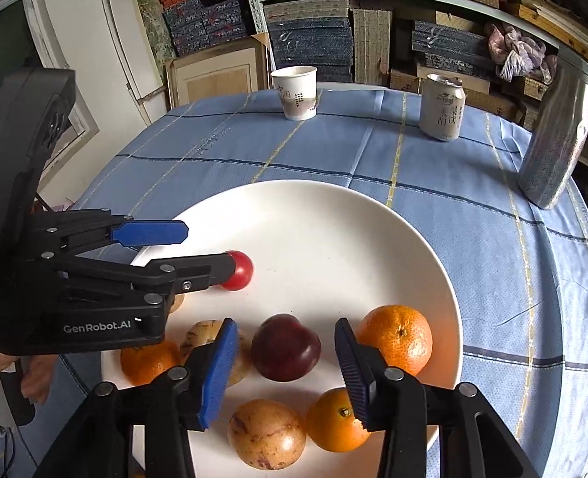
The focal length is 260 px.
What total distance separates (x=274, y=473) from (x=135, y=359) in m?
0.113

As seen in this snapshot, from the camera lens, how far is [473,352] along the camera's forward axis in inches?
5.64

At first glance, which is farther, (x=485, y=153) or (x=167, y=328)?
(x=485, y=153)

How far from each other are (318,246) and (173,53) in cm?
169.0

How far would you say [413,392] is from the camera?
0.198ft

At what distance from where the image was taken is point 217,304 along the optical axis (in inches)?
7.59

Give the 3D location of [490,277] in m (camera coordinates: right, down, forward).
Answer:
(0.174, 0.030, 0.177)

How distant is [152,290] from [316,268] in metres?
0.131

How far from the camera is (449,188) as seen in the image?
9.87 inches

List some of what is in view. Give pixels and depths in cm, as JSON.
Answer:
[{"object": "speckled brown fruit", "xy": [266, 433], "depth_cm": 10.0}, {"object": "dark plum", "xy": [286, 347], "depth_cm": 12.3}, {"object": "large orange", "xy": [397, 338], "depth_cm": 11.9}]

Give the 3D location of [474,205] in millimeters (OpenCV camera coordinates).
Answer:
(198, -41, 232)

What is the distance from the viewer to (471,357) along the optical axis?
0.141 metres

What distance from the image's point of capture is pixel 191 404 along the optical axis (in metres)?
0.058

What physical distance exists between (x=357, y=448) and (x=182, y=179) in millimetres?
359

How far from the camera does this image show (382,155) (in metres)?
0.302

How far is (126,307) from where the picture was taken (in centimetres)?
7.6

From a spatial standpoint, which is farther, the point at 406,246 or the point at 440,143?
the point at 440,143

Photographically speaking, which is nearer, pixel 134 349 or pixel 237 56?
pixel 134 349
